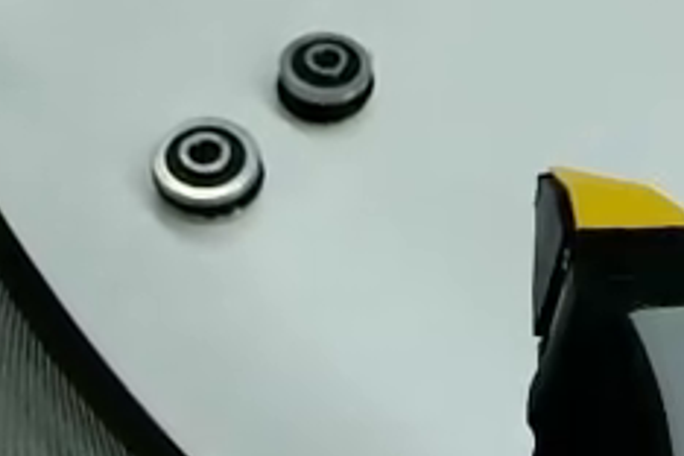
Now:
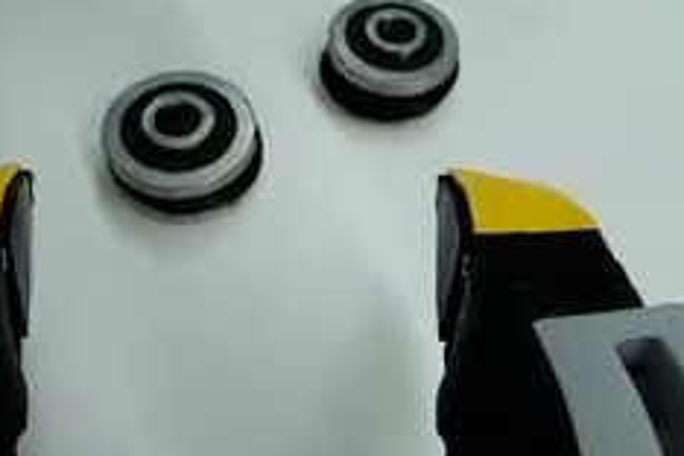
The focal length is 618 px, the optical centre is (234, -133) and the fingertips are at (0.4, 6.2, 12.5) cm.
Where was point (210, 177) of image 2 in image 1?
[236, 186]
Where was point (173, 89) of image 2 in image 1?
[195, 131]
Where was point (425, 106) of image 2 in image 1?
[355, 107]
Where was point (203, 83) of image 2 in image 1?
[211, 124]
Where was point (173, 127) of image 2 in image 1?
[204, 157]
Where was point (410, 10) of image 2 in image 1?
[333, 42]
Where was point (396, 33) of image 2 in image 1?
[327, 60]
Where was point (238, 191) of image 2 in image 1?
[254, 192]
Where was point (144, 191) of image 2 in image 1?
[189, 203]
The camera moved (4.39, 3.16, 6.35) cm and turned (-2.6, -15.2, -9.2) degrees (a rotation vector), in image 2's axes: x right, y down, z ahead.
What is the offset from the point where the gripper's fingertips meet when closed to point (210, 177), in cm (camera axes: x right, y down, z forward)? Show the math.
Match in image 1: (236, 186)
Lens distortion: significant, but it mostly cancels in the depth
With the camera's turn undone = (236, 186) rotated by (2.6, 15.2, 9.2) degrees = (351, 168)
Parallax in x = 351 - 210 = 141 px
Pixels from centre = 351 - 234 = 117 px
Depth = (focal length * move right - pixels from centre * move ahead) / parallax = (618 * 4.39 - 117 * 6.35) / 141 = (2713.02 - 742.95) / 141 = 1970.07 / 141 = 14.0 cm
Right of the camera ~ -0.6 cm
Down from the camera ~ 7.7 cm
Offset = (right, down, depth) - fingertips = (-0.6, 7.7, 14.0) - (0.4, 6.2, 12.5) = (-1.0, 1.5, 1.5) cm
Between the fingers? maybe
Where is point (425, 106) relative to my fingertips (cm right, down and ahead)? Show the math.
Match in image 1: (355, 107)
Lens distortion: too large to triangulate
Depth ~ 17.1 cm
Right of the camera ~ 5.8 cm
Down from the camera ~ 7.2 cm
Offset = (right, down, depth) - fingertips = (5.8, 7.2, 17.1) - (0.4, 6.2, 12.5) = (5.4, 1.0, 4.6) cm
Between the fingers? no
